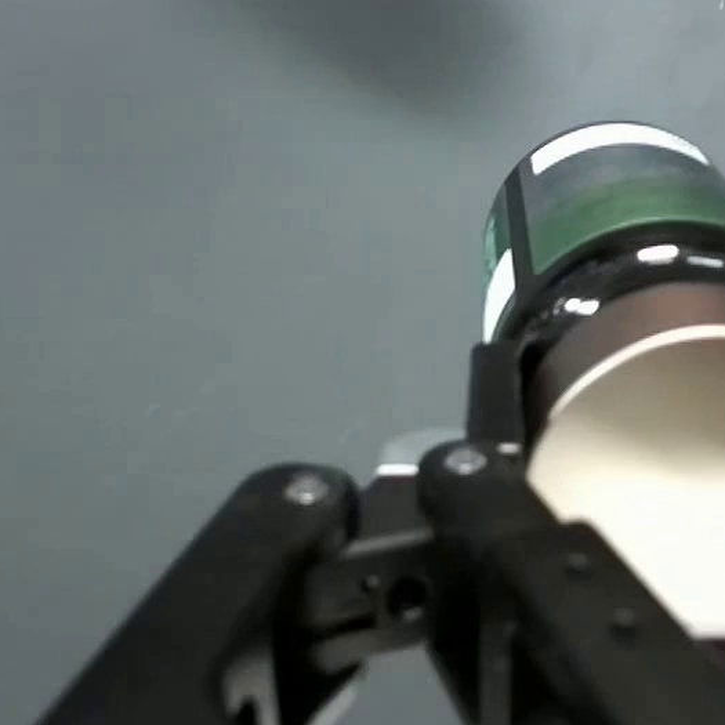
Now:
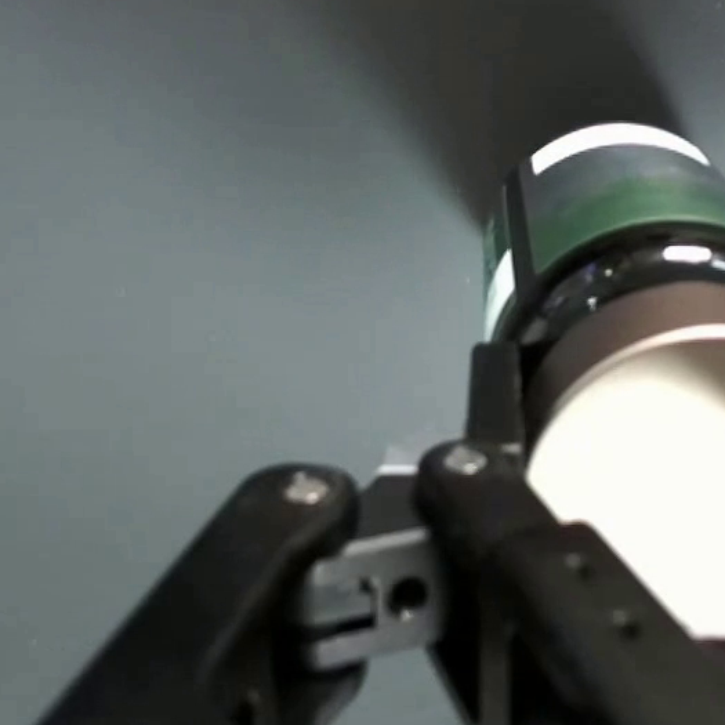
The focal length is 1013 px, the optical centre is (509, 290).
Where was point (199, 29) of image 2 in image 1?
out of view
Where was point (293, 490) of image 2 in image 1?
on the gripper
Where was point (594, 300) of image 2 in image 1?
moved
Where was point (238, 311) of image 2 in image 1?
out of view
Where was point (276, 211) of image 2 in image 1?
out of view
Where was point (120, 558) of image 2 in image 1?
out of view
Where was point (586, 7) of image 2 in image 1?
out of view
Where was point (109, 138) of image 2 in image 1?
out of view
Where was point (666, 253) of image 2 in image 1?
moved
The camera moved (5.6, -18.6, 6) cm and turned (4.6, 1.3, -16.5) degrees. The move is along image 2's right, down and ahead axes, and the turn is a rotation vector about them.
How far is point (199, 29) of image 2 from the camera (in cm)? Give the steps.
Same point in image 1: out of view, so can't triangulate
Estimated depth ≈ 26.6 cm
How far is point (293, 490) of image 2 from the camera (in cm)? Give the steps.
Same point in image 1: it moves with the camera, so can't triangulate
Estimated depth ≈ 11.4 cm
